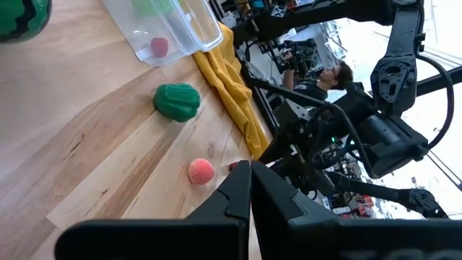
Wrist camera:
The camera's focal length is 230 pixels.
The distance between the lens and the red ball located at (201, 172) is 30.1 centimetres.
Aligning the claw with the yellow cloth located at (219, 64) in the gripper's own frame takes 4.1 centimetres to the left and 2.1 centimetres up.
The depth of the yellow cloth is 50.2 centimetres.
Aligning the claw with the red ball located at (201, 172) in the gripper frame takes 5.2 centimetres to the left and 9.6 centimetres down.
